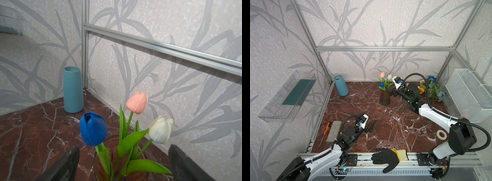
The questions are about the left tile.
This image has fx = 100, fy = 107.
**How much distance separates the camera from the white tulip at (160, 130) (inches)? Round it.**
~6 inches

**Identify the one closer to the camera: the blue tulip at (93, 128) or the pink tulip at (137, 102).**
The blue tulip

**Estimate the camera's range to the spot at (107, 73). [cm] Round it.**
~63 centimeters

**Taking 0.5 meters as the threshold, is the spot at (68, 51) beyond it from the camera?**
Yes

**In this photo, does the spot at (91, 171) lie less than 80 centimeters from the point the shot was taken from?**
Yes

